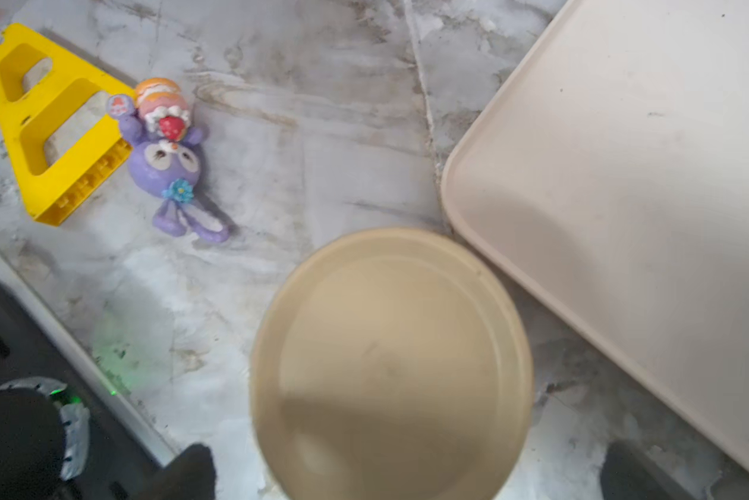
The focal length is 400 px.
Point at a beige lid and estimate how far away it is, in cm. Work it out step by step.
Position in the image: (392, 363)
Opposite edges: (251, 387), (532, 387)
Size in the image = 532 − 251 = 281 px
Real size ≈ 7.7 cm
Distance = focal length × real size ÷ size in the image = 400 × 7.7 ÷ 281 = 11.0 cm
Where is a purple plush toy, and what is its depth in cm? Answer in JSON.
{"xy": [163, 160], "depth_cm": 22.3}
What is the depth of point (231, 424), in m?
0.220
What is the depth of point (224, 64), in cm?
26.5
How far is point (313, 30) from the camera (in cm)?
26.4
